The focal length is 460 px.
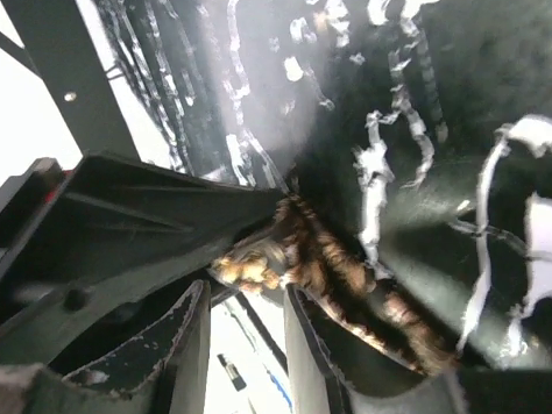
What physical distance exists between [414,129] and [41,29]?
1.125 feet

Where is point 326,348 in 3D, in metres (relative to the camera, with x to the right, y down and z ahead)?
(0.010, 0.028, 0.090)

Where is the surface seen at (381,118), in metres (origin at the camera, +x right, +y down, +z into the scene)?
(0.022, -0.019, 0.100)

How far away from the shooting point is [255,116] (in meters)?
0.169

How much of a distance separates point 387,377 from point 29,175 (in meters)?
0.151

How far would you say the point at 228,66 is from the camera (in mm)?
171

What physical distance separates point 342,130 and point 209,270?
86mm

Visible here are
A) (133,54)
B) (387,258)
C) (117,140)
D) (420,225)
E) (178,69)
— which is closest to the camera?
(420,225)

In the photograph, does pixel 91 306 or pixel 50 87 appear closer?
pixel 91 306

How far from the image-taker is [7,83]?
0.357 m

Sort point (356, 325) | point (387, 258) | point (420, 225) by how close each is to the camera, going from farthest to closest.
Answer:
point (356, 325) > point (387, 258) > point (420, 225)

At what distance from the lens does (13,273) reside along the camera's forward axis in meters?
0.139

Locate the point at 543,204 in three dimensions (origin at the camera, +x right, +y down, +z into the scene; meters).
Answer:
(0.041, 0.000, 0.072)

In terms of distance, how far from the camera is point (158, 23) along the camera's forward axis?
0.237 meters

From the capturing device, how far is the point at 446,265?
0.102m

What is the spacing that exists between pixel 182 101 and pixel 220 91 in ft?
0.272

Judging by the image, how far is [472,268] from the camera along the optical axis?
9.4 centimetres

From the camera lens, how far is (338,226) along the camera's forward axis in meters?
0.146

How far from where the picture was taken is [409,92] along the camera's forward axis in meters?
0.088

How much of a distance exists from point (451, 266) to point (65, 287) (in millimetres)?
106

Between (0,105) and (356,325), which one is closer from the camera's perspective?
(356,325)

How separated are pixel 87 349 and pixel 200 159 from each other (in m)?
0.157
